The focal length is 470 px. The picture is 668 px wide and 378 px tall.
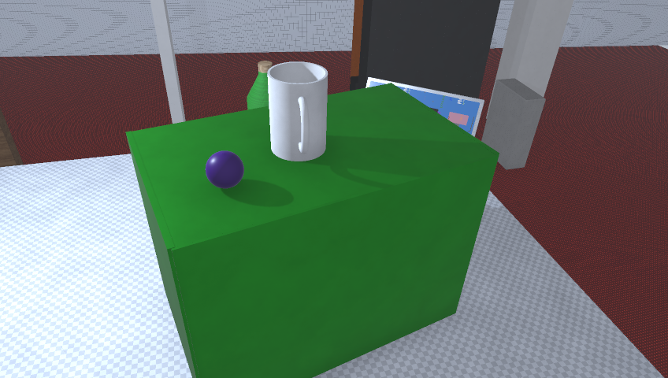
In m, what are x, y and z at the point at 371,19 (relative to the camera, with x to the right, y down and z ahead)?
(0.187, -0.846, 2.351)

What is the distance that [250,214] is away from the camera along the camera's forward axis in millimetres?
540

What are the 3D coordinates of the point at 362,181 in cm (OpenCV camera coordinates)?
(3.7, -1.0, 60.3)

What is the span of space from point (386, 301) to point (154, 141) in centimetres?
41.9

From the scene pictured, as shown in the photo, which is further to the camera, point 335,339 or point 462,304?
point 462,304

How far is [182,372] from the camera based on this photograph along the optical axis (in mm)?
748

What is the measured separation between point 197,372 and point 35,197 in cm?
75.2

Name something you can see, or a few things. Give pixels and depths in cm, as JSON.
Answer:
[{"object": "mug", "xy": [291, 107], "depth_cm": 59.2}, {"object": "ball", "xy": [224, 169], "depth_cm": 55.1}]

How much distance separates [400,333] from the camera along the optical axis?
2.647ft

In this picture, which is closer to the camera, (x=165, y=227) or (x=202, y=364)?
(x=165, y=227)

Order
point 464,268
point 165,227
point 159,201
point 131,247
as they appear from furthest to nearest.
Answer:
point 131,247 > point 464,268 > point 159,201 > point 165,227

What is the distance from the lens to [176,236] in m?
0.505

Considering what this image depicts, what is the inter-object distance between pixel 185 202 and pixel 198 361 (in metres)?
0.206

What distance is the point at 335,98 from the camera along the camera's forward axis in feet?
2.656

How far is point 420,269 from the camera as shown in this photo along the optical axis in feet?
2.396

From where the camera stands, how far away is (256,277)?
0.568 metres

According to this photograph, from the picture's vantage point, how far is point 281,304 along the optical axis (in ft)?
2.022

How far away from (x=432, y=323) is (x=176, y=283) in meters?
0.496
